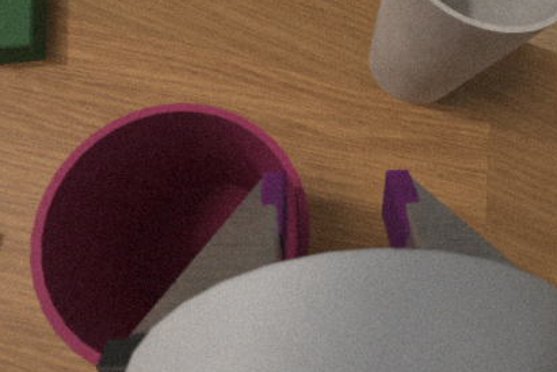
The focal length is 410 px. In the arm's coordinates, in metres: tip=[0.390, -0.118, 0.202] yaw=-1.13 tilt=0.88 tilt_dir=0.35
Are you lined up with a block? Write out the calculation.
Block: pixel (12, 16)
Going straight down, the gripper lands at: (300, 235)
Error right in the image ≈ -0.171 m
Error up in the image ≈ 0.124 m
Image right, in the arm's axes = (cos(yaw), sin(yaw)) = (cos(-1.13), sin(-1.13)) = (0.427, -0.904)
Image up, in the arm's axes = (-sin(yaw), cos(yaw)) = (0.904, 0.427)
Move = error right × image right + error up × image up = -0.171 × (0.427, -0.904) + 0.124 × (0.904, 0.427) = (0.039, 0.208) m
Target = tip + move = (0.390, -0.118) + (0.039, 0.208) = (0.429, 0.090) m
Length of the move = √(0.039² + 0.208²) = 0.212 m
Lined up (within 0.02 m)? 0.212 ≥ 0.02, so no
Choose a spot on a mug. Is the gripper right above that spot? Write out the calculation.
Mug: pixel (145, 215)
Going straight down, the gripper lands at: (300, 235)
Error right in the image ≈ -0.083 m
Error up in the image ≈ 0.009 m
Image right, in the arm's axes = (cos(yaw), sin(yaw)) = (cos(-1.13), sin(-1.13)) = (0.427, -0.904)
Image up, in the arm's axes = (-sin(yaw), cos(yaw)) = (0.904, 0.427)
Move = error right × image right + error up × image up = -0.083 × (0.427, -0.904) + 0.009 × (0.904, 0.427) = (-0.027, 0.079) m
Target = tip + move = (0.390, -0.118) + (-0.027, 0.079) = (0.363, -0.039) m
Length of the move = √((-0.027)² + 0.079²) = 0.083 m
Lined up (within 0.02 m)? 0.083 ≥ 0.02, so no
